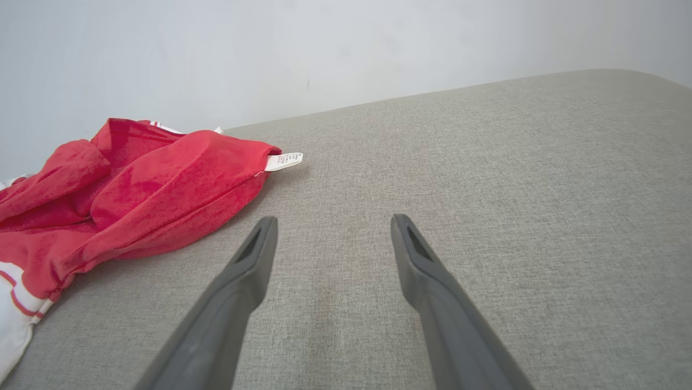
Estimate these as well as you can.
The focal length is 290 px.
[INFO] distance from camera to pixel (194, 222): 20.4 centimetres
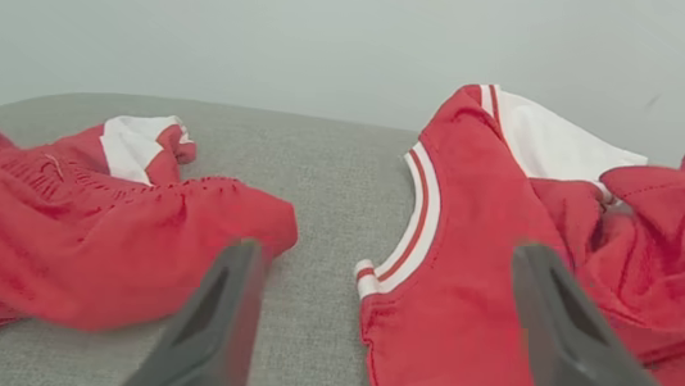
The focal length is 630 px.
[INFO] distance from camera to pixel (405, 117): 66.8 centimetres
